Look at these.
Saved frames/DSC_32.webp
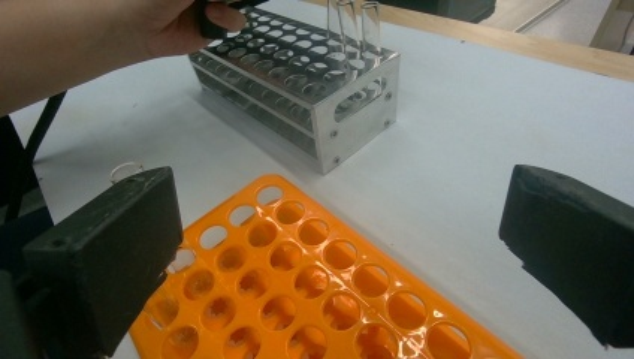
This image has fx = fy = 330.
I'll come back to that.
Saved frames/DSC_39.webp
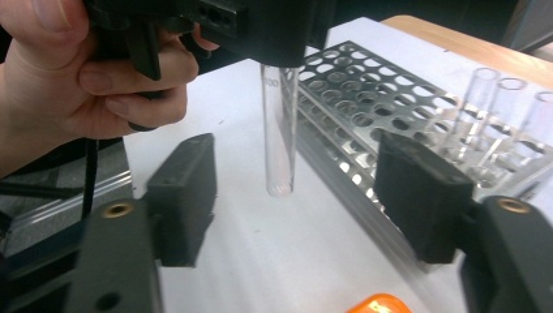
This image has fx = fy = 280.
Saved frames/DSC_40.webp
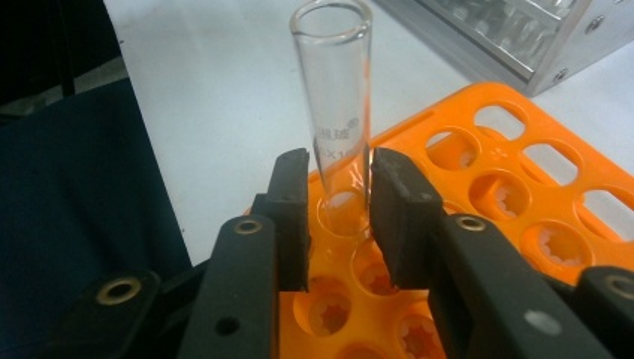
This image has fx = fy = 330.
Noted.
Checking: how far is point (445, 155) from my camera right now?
121 mm

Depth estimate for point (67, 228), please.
246 mm

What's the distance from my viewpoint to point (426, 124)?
123 mm

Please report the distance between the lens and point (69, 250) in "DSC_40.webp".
241 mm

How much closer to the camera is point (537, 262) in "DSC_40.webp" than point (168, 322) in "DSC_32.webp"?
74 mm

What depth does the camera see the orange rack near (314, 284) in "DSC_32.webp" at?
175 mm

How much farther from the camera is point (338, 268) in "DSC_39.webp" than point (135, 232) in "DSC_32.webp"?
162 mm

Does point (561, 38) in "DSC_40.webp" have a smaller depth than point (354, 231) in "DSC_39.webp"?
yep

